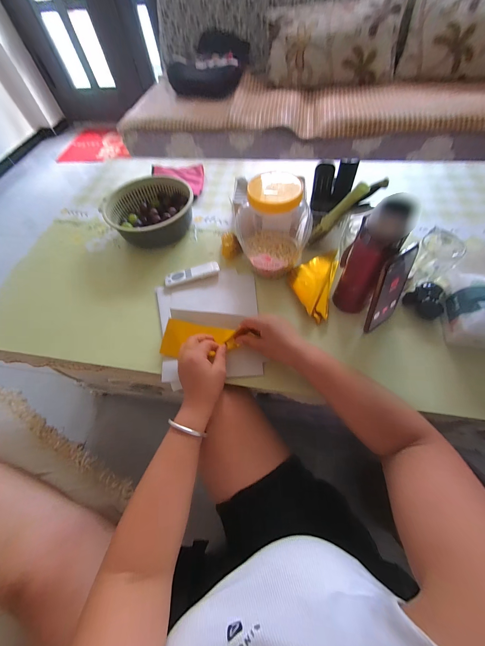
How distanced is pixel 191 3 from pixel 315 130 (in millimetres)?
1101

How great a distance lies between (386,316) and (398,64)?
5.273 ft

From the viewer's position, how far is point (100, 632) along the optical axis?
0.234 metres

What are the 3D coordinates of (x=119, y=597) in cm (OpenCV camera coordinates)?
(-13.0, 28.9, 25.4)

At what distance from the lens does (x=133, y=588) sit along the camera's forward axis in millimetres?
263

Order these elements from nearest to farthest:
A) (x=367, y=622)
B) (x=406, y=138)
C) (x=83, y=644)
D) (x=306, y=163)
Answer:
(x=367, y=622) → (x=83, y=644) → (x=306, y=163) → (x=406, y=138)

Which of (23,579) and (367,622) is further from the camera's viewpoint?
(23,579)

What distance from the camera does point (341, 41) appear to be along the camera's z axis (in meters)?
1.143

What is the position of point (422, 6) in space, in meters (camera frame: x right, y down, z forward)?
(0.850, -1.500, 1.141)

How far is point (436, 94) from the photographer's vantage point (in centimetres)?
110.3

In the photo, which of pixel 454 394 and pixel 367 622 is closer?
pixel 367 622

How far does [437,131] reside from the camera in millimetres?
1013

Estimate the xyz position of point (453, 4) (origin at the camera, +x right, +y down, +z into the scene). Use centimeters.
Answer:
(95.5, -144.7, 109.4)

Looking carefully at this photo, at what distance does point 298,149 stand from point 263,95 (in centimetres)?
37.9

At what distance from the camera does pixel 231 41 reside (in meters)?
1.382

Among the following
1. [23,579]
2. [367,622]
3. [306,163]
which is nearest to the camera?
[367,622]

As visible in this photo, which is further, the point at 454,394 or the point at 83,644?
the point at 454,394

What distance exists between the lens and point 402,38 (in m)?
1.268

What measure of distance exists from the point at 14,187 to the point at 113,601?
2805mm

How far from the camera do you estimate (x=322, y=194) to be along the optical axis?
0.556m

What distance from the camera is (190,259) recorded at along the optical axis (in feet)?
2.010

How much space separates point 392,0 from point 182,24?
1081 mm

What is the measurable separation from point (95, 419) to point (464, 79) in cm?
222.7
